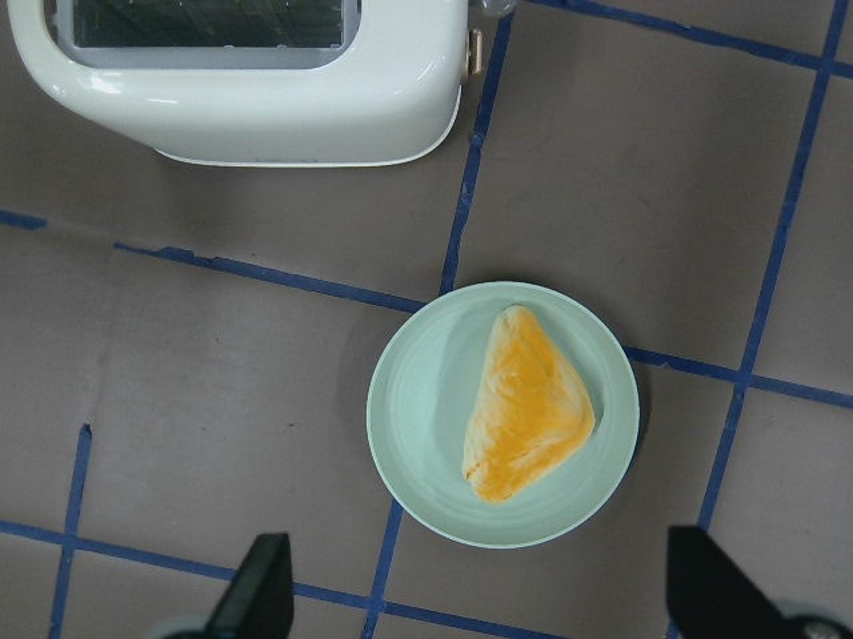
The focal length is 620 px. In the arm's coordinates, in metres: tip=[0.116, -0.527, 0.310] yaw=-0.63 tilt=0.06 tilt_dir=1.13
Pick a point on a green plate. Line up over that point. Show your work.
Green plate: pixel (424, 380)
Where the gripper would land: (451, 381)
Gap right in the picture ≈ -0.020 m
Gap up in the picture ≈ 0.002 m
Picture right, in the arm's axes = (cos(yaw), sin(yaw)) = (cos(-0.63), sin(-0.63)) = (0.808, -0.589)
Picture up, in the arm's axes = (-sin(yaw), cos(yaw)) = (0.589, 0.808)
Move = gap right × picture right + gap up × picture up = -0.020 × (0.808, -0.589) + 0.002 × (0.589, 0.808) = (-0.015, 0.013) m
New position = tip + move = (0.116, -0.527) + (-0.015, 0.013) = (0.101, -0.514) m
Length of the move = √((-0.015)² + 0.013²) = 0.01985 m
Already lined up (within 0.02 m)? 0.01985 < 0.02, so yes
